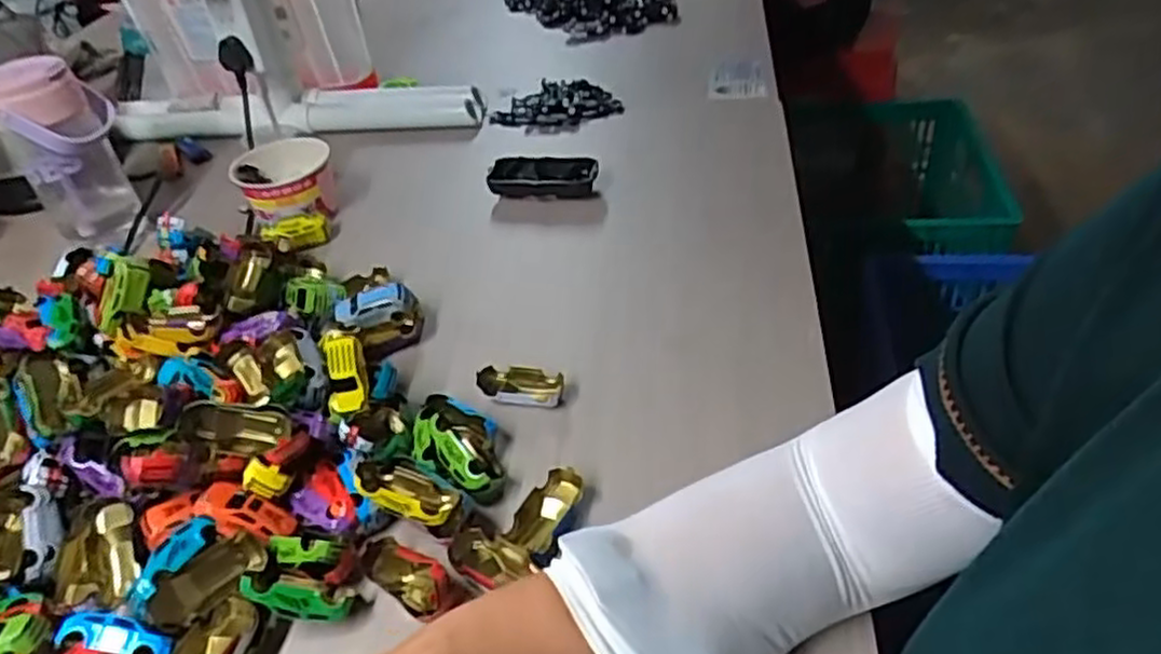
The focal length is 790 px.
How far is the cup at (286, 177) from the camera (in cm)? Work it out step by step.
Edge pixels: (229, 179), (334, 179)
True size ≈ 10.8 cm
Size in pixels = 334 - 229 = 105 px
Distance from the camera = focal length * true size / size in pixels = 790 * 10.8 / 105 = 81.3 cm
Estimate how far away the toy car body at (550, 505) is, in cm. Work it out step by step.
Edge pixels: (573, 469), (521, 547)
True size ≈ 6.0 cm
Size in pixels = sqrt((573 - 521)^2 + (547 - 469)^2) = 94 px
Distance from the camera = focal length * true size / size in pixels = 790 * 6.0 / 94 = 50.4 cm
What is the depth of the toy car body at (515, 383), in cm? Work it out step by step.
Edge pixels: (476, 381), (564, 390)
True size ≈ 6.6 cm
Size in pixels = sqrt((564 - 476)^2 + (390 - 381)^2) = 88 px
Distance from the camera = focal length * true size / size in pixels = 790 * 6.6 / 88 = 59.2 cm
